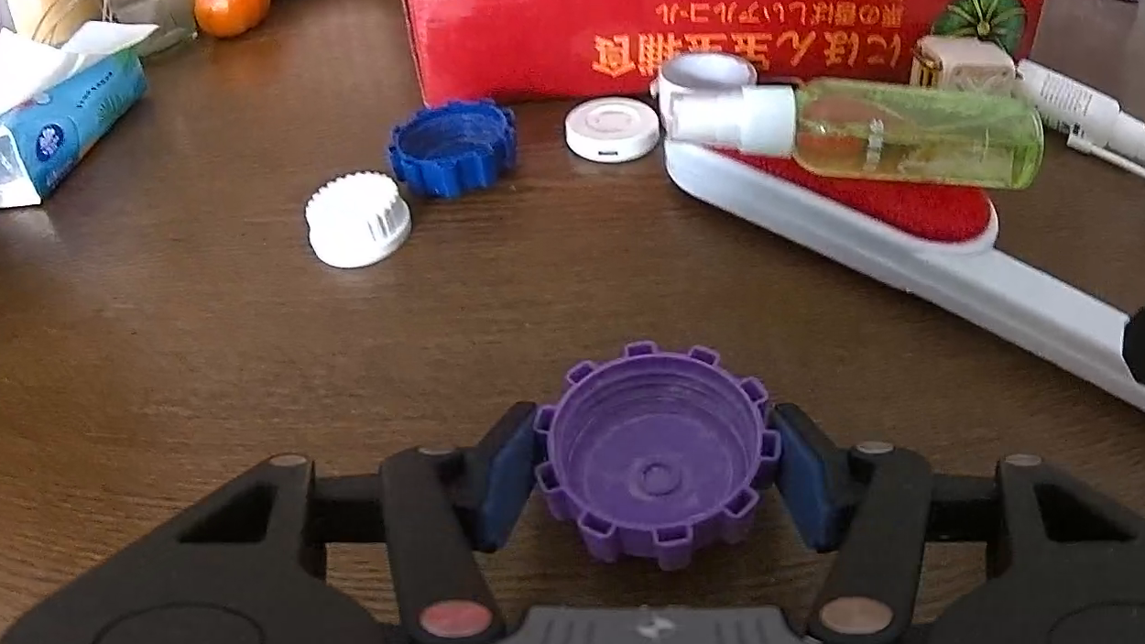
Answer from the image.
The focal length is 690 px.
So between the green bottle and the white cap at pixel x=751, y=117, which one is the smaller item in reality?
white cap
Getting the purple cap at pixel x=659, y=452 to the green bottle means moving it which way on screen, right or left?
right
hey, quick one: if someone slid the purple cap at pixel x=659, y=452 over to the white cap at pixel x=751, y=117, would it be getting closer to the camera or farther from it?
farther
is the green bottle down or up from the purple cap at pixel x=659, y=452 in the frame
up
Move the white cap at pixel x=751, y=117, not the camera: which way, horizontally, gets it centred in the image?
left
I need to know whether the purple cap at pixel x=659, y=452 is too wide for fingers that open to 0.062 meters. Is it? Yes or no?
No.
